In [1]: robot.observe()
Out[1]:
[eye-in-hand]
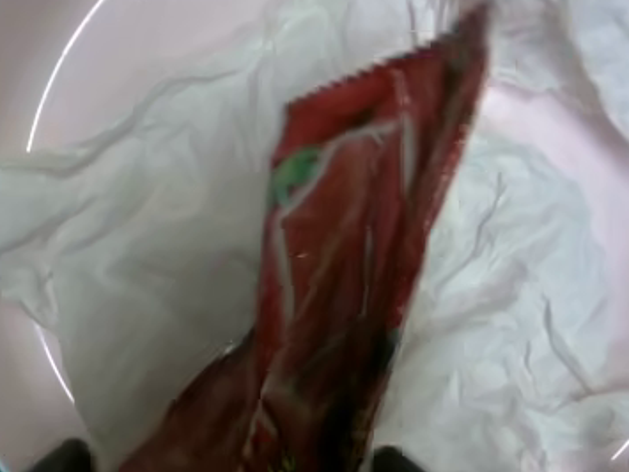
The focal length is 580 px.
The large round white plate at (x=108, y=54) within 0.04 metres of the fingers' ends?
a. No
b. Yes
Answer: a.
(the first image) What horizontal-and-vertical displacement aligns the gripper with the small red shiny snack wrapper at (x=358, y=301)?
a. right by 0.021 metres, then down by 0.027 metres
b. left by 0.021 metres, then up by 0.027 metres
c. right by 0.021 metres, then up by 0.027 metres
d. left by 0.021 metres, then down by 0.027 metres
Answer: c.
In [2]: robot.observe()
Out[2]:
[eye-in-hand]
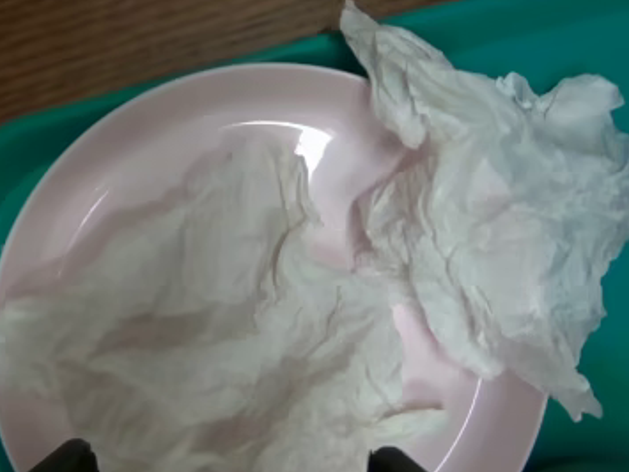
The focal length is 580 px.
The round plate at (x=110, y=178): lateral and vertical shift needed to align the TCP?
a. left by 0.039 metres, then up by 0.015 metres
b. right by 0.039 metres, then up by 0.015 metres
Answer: a.
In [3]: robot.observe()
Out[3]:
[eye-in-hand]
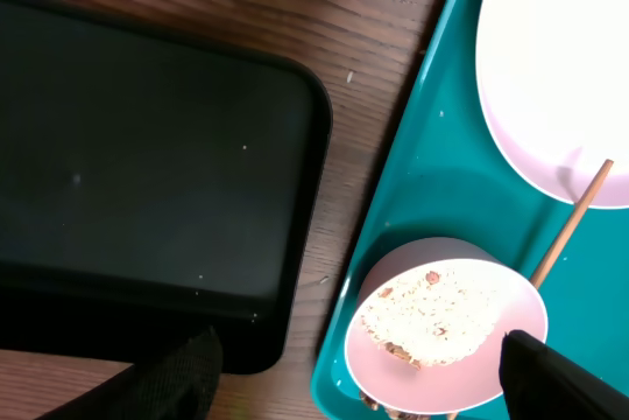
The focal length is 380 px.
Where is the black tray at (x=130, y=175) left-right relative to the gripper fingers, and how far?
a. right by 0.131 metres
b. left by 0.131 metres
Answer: b.
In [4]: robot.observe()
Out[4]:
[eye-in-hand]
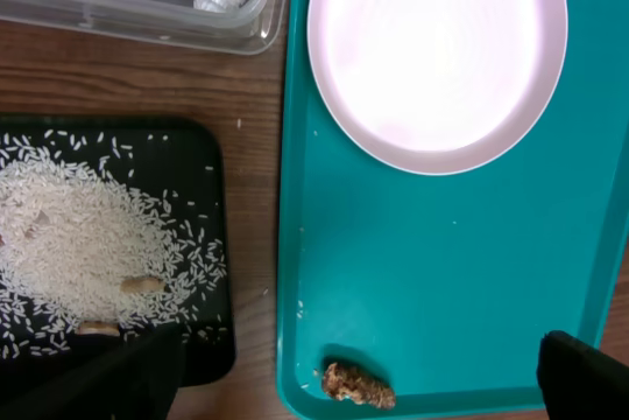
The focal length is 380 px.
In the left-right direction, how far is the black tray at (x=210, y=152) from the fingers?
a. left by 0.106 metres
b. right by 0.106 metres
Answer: a.
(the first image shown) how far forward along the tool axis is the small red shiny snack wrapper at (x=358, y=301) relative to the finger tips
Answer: 0.009 metres
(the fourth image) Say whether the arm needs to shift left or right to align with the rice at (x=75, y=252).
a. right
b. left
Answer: b.
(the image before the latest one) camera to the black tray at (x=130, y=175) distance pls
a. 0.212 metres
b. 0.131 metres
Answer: a.
